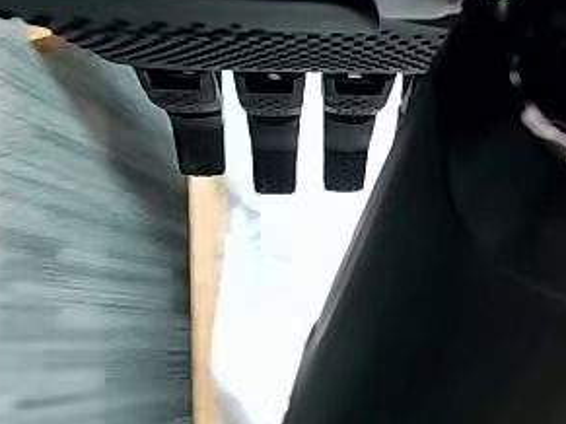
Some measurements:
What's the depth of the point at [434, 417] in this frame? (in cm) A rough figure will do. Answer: It's about 7cm away.
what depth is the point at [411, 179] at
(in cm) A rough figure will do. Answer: 6cm.
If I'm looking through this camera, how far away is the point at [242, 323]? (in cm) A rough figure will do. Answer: I'd say 72cm.
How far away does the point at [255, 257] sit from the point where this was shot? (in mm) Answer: About 735mm from the camera.
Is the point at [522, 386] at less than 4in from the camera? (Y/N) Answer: Y
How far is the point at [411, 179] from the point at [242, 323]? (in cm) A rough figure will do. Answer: Around 68cm, point to point.
